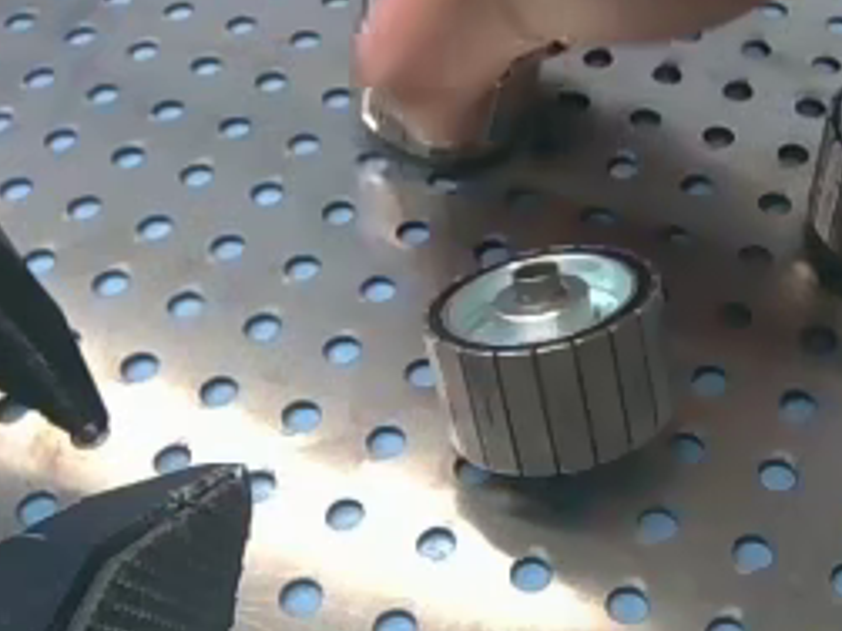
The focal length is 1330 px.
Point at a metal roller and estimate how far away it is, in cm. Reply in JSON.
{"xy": [545, 340], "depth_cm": 19.6}
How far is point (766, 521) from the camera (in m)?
0.216
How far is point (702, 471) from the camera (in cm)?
22.2
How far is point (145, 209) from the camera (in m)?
0.259
